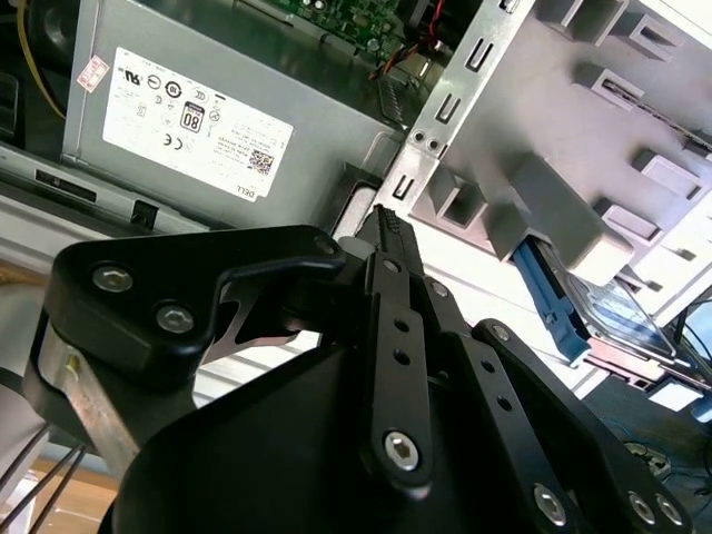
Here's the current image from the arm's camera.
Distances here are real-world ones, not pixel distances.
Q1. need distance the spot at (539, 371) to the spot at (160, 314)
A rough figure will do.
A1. Roughly 85 mm.

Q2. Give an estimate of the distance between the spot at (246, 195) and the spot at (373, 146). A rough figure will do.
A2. Roughly 65 mm.

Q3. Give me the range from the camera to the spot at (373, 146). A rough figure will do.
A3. Roughly 196 mm.

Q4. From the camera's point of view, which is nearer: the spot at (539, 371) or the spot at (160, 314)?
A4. The spot at (160, 314).

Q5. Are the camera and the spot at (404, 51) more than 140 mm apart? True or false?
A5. True.

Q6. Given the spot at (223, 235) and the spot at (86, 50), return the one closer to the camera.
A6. The spot at (223, 235).

